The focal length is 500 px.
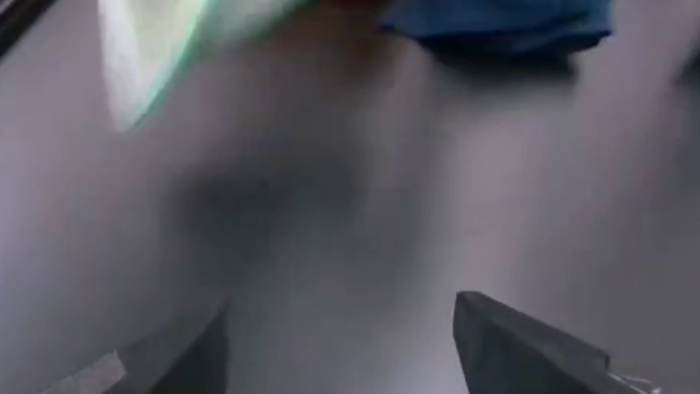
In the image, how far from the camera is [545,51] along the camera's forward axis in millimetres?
410

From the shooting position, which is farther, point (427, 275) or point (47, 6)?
point (47, 6)

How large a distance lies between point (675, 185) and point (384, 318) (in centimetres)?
22.4

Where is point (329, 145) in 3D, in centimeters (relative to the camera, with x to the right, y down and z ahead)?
(-1.5, -3.6, 35.8)

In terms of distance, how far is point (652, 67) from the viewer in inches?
16.75

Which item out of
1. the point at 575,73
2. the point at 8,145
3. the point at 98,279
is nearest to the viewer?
the point at 98,279

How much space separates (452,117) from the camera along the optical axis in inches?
14.99

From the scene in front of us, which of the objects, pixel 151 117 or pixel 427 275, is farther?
pixel 151 117

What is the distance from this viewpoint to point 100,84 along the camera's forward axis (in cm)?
37.8

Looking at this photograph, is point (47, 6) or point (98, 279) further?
point (47, 6)

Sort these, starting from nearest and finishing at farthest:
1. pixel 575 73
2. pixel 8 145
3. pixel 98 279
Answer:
pixel 98 279
pixel 8 145
pixel 575 73

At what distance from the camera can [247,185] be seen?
334 mm

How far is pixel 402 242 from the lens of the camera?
318 millimetres

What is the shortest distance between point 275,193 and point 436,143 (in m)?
0.12

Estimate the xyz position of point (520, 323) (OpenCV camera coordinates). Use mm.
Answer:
(30, 22, 90)

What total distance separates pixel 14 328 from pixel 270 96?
23.1 centimetres

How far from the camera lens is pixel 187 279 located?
0.957 feet

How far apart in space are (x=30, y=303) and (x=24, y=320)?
0.035ft

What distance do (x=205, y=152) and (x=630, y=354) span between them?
0.945 feet

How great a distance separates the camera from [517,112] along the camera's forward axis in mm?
388

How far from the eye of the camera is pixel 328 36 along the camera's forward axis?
42.4 centimetres

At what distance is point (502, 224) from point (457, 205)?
0.099 feet

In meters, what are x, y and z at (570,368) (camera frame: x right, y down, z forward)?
(0.031, 0.024, 0.072)
